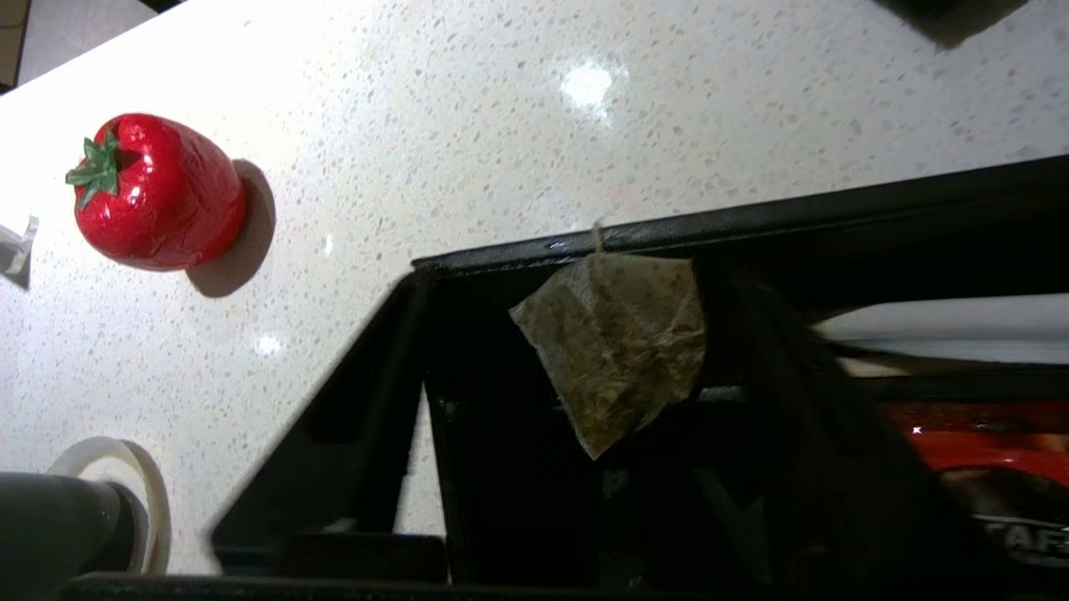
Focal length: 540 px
Question: Not the length, the width: how wide is the brownish tea bag at column 613, row 343?
Answer: Approx. 3.9 cm

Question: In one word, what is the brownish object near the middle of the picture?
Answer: Teabag

Question: How far from the camera would you say the brownish tea bag at column 613, row 343 is?
Answer: Approx. 11.2 cm

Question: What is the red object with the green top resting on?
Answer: It is resting on a speckled white countertop.

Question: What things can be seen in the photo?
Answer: A shiny red fake fruit or vegetable with a green stem, a used tea bag, a black gripper, a black container with packets in it, and a dark cylindrical object on a round white base, on or above a speckled white counter.

